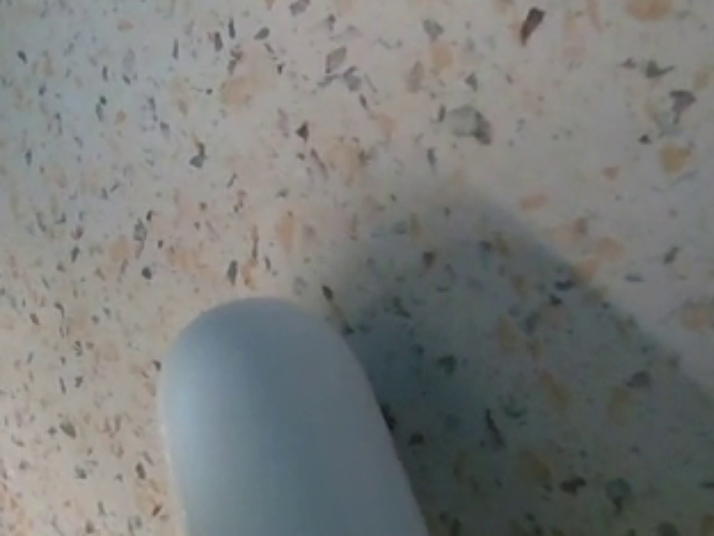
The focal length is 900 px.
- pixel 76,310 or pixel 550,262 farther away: Pixel 76,310.
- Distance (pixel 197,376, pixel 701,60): 2.2 inches.
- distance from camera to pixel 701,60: 3.3 inches.
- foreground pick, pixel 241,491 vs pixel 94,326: Pixel 241,491.
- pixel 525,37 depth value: 3.7 inches.
